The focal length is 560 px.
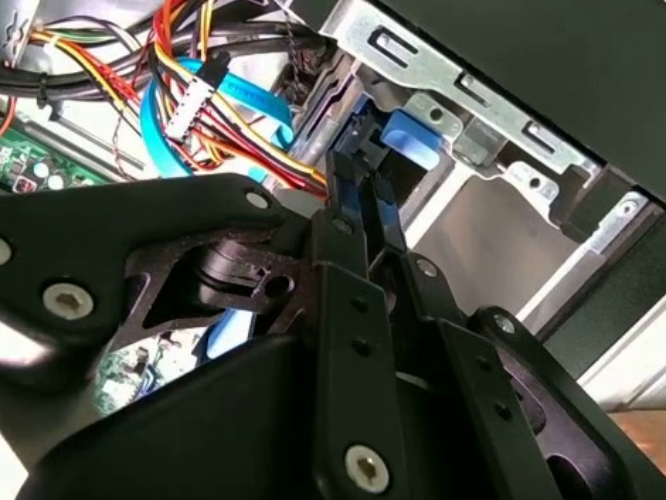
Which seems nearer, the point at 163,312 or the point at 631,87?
the point at 163,312

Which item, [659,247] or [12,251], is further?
[659,247]

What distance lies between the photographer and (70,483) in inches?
2.20

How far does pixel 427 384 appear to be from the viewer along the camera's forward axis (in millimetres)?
98

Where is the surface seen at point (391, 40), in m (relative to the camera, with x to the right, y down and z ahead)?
(0.014, -0.050, 0.133)

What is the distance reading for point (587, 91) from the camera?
0.445 ft

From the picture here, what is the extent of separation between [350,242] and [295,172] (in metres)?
0.056

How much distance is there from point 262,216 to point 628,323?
117 millimetres

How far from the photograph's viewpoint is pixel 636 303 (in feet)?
0.531

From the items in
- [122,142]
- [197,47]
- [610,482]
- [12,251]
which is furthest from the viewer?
[122,142]

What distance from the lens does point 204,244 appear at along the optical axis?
102 millimetres

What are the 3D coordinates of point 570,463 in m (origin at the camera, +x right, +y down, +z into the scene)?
(0.043, 0.039, 0.103)

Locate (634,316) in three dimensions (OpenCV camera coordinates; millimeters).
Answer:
(86, 19, 164)

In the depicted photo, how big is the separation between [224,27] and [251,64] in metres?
0.073

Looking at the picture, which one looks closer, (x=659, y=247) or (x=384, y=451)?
(x=384, y=451)

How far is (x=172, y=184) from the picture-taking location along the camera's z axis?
0.101 metres

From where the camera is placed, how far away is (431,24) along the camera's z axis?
12.8 cm

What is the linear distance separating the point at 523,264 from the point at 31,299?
160 millimetres

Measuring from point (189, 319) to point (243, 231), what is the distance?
0.023m

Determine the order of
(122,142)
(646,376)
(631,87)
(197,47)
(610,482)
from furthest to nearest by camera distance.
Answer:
1. (646,376)
2. (122,142)
3. (197,47)
4. (631,87)
5. (610,482)

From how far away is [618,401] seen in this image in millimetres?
407

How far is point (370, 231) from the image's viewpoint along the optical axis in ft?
0.451

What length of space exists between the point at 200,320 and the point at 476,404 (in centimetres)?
5.8
